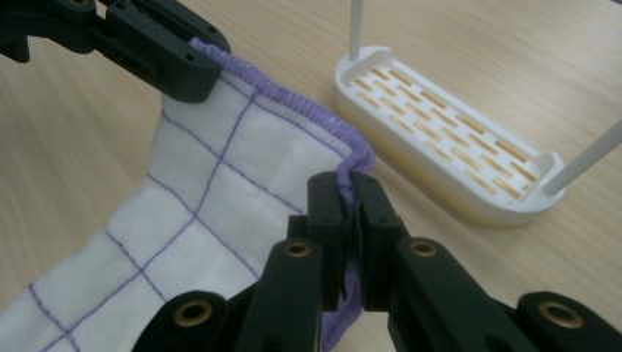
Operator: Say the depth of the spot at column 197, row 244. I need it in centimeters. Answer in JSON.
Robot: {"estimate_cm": 17.8}
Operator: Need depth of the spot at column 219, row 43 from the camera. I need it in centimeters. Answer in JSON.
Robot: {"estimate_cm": 13.2}
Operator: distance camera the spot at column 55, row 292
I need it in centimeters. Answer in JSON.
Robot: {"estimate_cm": 17.6}
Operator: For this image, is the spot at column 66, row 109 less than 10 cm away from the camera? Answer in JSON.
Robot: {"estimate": false}
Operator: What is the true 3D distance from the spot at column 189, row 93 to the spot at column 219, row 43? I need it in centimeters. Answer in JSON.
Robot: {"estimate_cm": 2.5}
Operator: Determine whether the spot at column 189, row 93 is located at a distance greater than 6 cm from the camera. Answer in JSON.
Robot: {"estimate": true}
